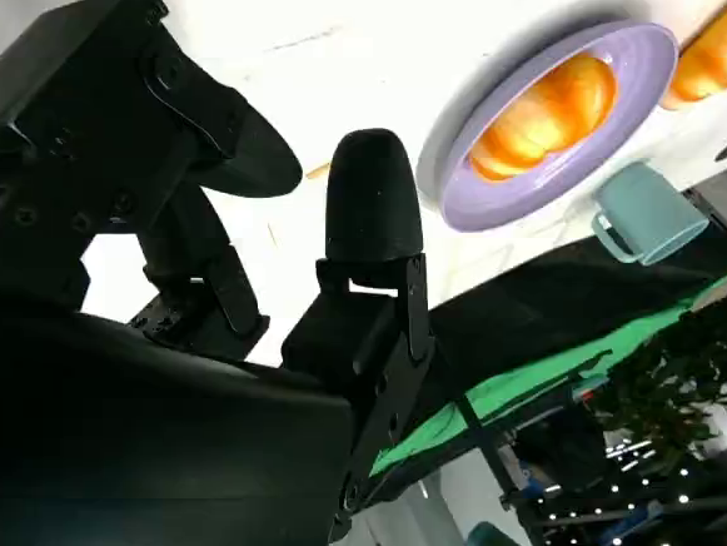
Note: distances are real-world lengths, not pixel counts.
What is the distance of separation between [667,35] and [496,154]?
12.7 cm

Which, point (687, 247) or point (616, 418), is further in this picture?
point (616, 418)

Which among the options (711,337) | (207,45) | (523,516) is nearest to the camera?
(207,45)

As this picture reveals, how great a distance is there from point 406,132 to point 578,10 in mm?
124

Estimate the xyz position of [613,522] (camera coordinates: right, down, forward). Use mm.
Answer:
(2661, 2664, 5115)

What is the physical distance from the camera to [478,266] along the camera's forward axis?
0.596 metres

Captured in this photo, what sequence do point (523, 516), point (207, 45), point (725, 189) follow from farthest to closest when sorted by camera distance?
point (725, 189) → point (523, 516) → point (207, 45)

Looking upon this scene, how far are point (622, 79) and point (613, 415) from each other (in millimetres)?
4282

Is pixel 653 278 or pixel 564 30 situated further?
pixel 653 278

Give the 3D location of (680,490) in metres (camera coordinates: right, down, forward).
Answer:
(3.212, 2.210, 4.883)

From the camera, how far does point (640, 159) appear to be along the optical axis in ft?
1.793

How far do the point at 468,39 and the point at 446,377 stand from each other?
692mm

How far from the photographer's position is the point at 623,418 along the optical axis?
3959 mm

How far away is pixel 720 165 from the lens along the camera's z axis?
70.8 cm

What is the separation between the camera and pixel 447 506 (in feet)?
6.415

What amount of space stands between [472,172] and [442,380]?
22.39 inches

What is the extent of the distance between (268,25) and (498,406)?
95.0 centimetres

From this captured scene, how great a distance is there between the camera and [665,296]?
99.3 centimetres

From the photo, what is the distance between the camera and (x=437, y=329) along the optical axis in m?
0.920

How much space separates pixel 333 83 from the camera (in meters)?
0.255

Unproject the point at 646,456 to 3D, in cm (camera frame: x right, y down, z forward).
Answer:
(259.1, 168.6, 442.3)

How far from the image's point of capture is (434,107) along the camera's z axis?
0.307m
